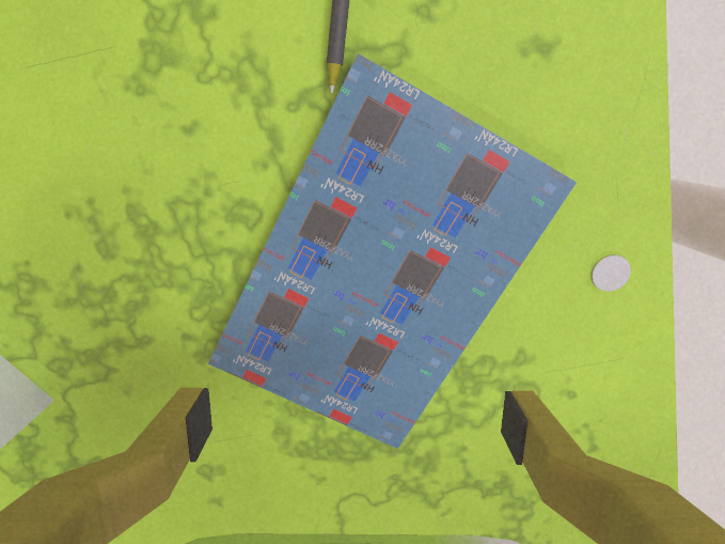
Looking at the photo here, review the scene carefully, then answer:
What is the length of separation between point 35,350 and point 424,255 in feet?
0.735

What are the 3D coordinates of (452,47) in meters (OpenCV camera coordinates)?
(0.041, -0.104, 0.210)

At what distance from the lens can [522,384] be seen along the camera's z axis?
265 mm

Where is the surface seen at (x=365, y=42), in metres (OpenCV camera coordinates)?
(0.001, -0.106, 0.209)

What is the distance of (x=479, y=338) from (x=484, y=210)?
0.248 feet

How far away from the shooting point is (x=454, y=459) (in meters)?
0.281

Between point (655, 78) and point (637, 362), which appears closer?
point (655, 78)

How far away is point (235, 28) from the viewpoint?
8.13 inches

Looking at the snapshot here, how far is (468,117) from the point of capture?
8.63 inches

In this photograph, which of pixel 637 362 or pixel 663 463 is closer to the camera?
pixel 637 362

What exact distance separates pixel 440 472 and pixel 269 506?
112 millimetres

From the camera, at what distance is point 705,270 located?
35.51 inches

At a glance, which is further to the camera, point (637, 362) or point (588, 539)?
point (588, 539)

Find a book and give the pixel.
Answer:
(387, 255)

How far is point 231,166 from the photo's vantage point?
22.5 centimetres

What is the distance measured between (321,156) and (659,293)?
0.196m

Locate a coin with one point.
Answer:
(611, 273)

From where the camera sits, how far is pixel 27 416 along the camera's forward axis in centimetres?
24.7

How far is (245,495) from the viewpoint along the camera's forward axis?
288 mm
